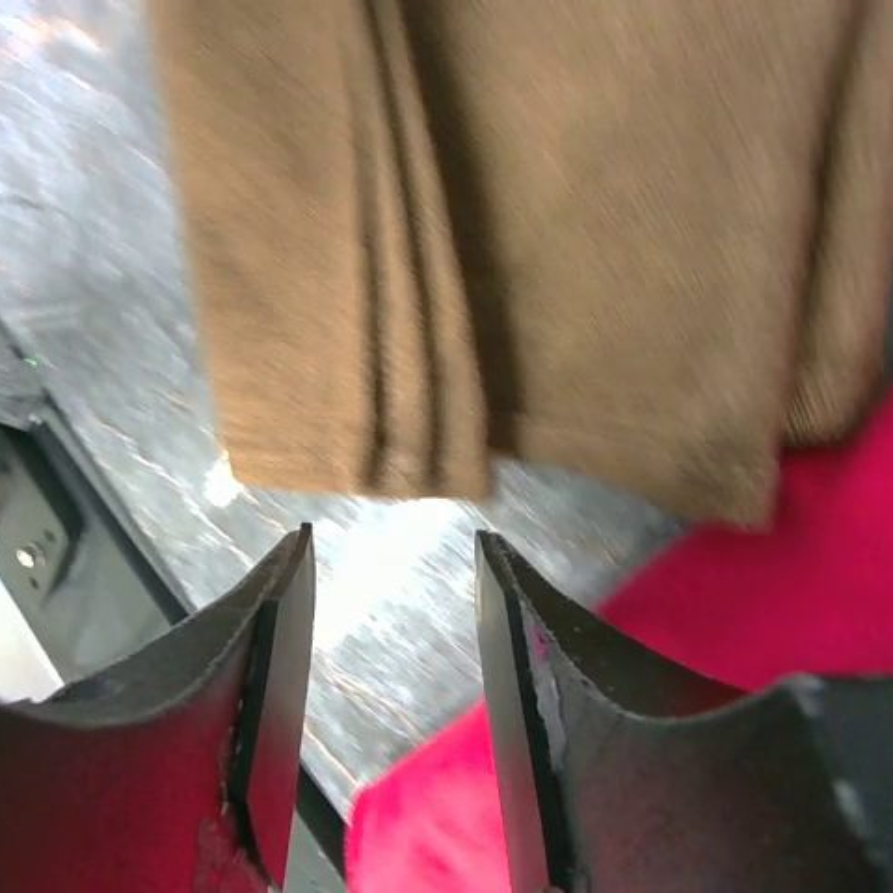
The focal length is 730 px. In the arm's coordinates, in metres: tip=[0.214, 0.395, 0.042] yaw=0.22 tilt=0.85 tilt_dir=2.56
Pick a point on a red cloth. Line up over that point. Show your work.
Red cloth: at (877, 575)
Spot straight below the gripper: (483, 502)
Offset right in the image ≈ 0.082 m
Offset up in the image ≈ 0.018 m, ignoring height (the point only appears below the landing spot because of the viewpoint)
Image right, in the arm's axes = (cos(yaw), sin(yaw)) = (cos(0.22), sin(0.22)) = (0.976, 0.218)
Image up, in the arm's axes = (-sin(yaw), cos(yaw)) = (-0.218, 0.976)
Move = offset right · image right + offset up · image up = 0.082 · (0.976, 0.218) + 0.018 · (-0.218, 0.976) = (0.076, 0.035) m
Goal = tip + move = (0.214, 0.395) + (0.076, 0.035) = (0.290, 0.430) m
Distance to move = √(0.076² + 0.035²) = 0.084 m
Lined up already (within 0.02 m)? 0.084 ≥ 0.02, so no
